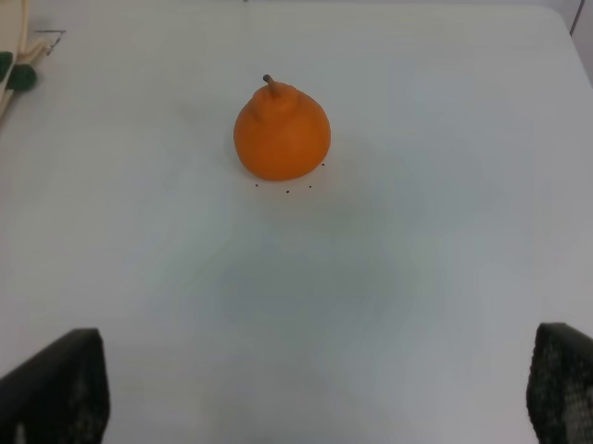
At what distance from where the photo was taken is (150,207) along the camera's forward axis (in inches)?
19.01

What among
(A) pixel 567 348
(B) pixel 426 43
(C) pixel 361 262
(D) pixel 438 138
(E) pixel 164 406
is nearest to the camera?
(A) pixel 567 348

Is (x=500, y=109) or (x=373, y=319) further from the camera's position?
(x=500, y=109)

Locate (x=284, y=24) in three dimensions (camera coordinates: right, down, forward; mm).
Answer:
(-16, -233, 666)

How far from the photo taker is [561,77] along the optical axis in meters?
0.599

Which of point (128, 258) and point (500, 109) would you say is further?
point (500, 109)

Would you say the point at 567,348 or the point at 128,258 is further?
the point at 128,258

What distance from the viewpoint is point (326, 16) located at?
2.223ft

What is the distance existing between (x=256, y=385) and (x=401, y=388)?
97mm

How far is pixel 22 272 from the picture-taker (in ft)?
1.444

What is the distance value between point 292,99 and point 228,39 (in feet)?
0.759

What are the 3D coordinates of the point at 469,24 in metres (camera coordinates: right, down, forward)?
(0.199, -0.231, 0.663)

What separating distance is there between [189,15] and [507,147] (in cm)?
39.9

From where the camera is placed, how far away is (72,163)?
51.8 cm

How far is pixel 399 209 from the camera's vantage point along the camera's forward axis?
479mm

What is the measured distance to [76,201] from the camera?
0.488m

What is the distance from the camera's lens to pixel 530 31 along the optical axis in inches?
25.72

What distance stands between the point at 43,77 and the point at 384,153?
368 mm

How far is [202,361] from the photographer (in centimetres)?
39.0

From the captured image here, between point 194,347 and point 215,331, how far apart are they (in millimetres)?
18

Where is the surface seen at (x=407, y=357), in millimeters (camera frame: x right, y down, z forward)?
(75, 93, 392)

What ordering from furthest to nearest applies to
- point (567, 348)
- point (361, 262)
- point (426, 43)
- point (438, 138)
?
point (426, 43)
point (438, 138)
point (361, 262)
point (567, 348)

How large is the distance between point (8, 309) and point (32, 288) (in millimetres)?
22
